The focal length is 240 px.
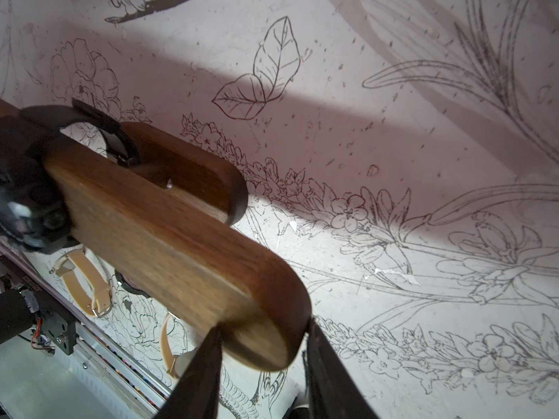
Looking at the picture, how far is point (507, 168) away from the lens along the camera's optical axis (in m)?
0.115

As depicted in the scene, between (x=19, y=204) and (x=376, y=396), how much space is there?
22.9 cm

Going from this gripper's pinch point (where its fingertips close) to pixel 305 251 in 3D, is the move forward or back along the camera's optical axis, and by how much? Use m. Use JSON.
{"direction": "forward", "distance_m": 0.067}

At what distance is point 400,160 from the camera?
12.9cm

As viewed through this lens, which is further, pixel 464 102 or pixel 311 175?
pixel 311 175

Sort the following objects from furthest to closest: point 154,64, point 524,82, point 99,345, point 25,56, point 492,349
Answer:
point 99,345 → point 25,56 → point 154,64 → point 492,349 → point 524,82

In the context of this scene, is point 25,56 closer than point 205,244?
No

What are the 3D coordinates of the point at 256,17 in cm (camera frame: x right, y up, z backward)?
(-1.4, 10.6, -13.7)

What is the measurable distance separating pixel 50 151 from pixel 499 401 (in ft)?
0.865

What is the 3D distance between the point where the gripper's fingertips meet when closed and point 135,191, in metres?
0.079

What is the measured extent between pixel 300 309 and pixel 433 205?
93mm

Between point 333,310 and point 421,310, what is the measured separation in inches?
2.03

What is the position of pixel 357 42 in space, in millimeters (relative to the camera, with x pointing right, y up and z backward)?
(40, 80, -123)

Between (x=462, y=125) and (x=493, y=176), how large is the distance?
27 mm

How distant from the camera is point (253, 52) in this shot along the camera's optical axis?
0.143 meters

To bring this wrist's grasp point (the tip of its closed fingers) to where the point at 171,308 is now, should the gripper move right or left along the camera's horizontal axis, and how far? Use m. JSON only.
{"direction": "left", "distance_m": 0.043}

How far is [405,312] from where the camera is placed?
0.486 feet

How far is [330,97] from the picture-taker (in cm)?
13.4

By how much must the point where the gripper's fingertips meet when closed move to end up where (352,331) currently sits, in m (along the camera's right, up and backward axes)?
(0.055, -0.028, -0.068)

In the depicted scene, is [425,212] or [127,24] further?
[127,24]

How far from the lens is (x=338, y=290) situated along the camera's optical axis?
0.161 m

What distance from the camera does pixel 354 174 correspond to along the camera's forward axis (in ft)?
0.457

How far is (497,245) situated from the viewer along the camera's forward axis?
124 millimetres

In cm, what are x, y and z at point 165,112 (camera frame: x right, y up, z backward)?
(-8.9, 7.1, -17.7)

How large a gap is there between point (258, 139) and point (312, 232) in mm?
67

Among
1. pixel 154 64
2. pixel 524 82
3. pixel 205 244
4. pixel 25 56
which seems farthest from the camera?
pixel 25 56

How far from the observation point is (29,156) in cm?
9.9
